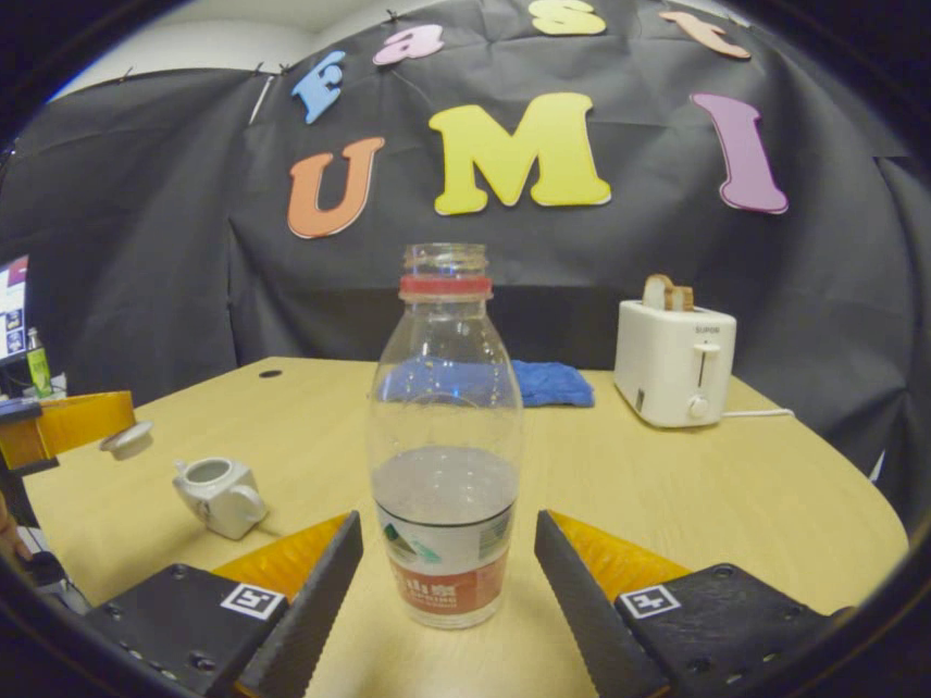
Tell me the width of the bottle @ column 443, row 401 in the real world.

~5.5 cm

